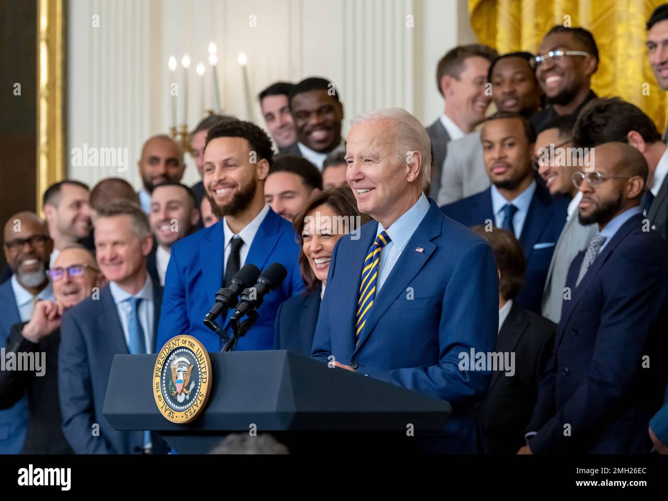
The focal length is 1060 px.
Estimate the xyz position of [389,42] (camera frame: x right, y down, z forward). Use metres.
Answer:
(0.38, -1.41, 7.18)

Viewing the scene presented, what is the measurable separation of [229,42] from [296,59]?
0.59 meters

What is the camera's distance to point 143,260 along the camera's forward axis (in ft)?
16.7

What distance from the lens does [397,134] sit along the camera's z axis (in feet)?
9.37

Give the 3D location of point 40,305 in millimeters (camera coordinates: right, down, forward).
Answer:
(-1431, 269, 5150)

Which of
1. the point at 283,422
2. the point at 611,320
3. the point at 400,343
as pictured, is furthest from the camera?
the point at 611,320

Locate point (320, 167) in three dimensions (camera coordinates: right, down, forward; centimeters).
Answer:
(-7, -45, 580)

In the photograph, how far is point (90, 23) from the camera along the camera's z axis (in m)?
8.14

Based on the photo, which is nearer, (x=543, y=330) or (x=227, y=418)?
(x=227, y=418)

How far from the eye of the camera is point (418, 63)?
7091 millimetres

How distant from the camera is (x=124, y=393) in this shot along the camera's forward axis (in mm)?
2462

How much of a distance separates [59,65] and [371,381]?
6380 millimetres

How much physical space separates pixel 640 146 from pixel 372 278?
2.23 m

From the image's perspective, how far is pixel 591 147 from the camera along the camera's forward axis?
456cm

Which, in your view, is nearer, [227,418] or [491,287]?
[227,418]

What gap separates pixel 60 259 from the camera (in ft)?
17.7

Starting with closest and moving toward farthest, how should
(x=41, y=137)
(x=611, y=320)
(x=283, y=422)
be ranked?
1. (x=283, y=422)
2. (x=611, y=320)
3. (x=41, y=137)

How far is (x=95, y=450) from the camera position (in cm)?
466

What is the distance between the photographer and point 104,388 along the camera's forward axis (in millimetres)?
4830

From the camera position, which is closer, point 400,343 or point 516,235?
point 400,343

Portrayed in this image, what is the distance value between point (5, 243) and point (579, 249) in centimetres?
321

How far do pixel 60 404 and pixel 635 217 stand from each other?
8.96 feet

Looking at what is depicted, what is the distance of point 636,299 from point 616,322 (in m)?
0.12
